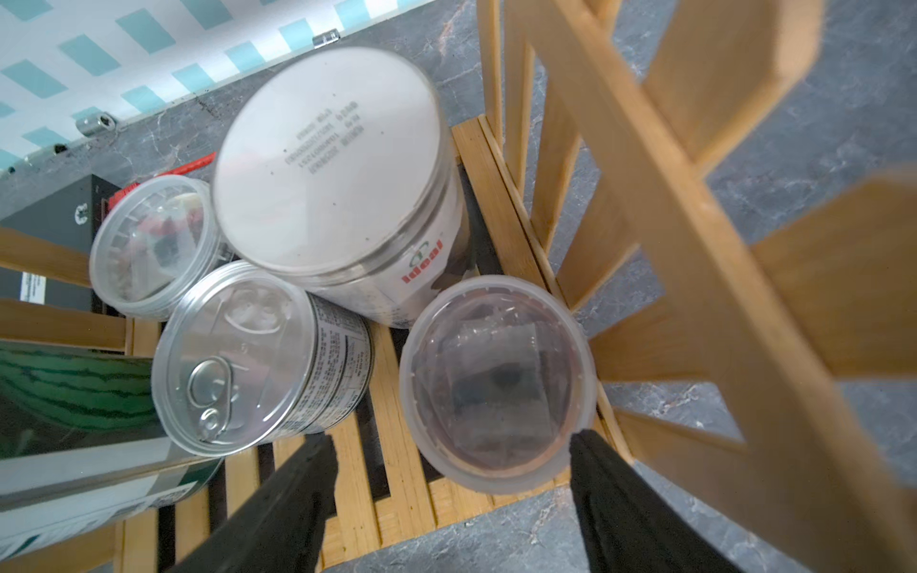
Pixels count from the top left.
Q: From the jaws, how far left or right is the silver tin at (262,363)? Round it.
A: Lining my fingers up with the silver tin at (262,363) takes a sideways move of 8 centimeters left.
Q: depth of the white-lidded jar at (339,199)
Round it.
A: The white-lidded jar at (339,199) lies at roughly 10 centimeters from the camera.
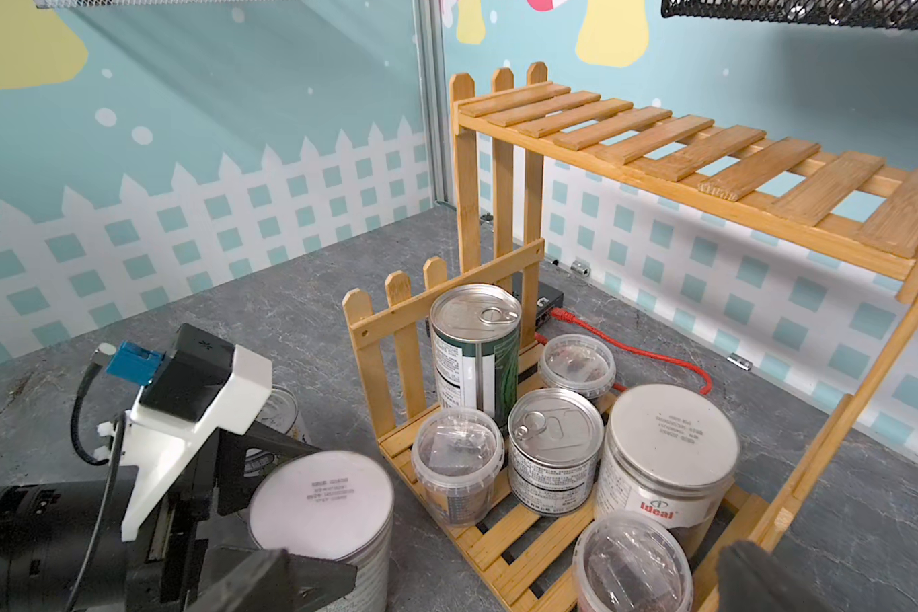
Q: From the jaws, how far left or right is the white-lidded jar at (672,446)? Round it.
A: Lining my fingers up with the white-lidded jar at (672,446) takes a sideways move of 11 centimeters right.
Q: depth of the white-lidded jar at (672,446)
Round it.
A: The white-lidded jar at (672,446) lies at roughly 30 centimeters from the camera.
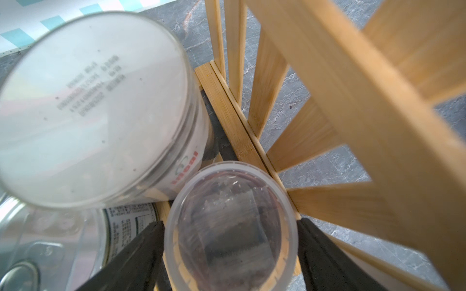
Q: From the jaws, how far left or right is the white-lidded jar at (104,118)? Round it.
A: Lining my fingers up with the white-lidded jar at (104,118) takes a sideways move of 5 centimeters left.
Q: depth of the white-lidded jar at (104,118)
Round it.
A: The white-lidded jar at (104,118) lies at roughly 7 centimeters from the camera.
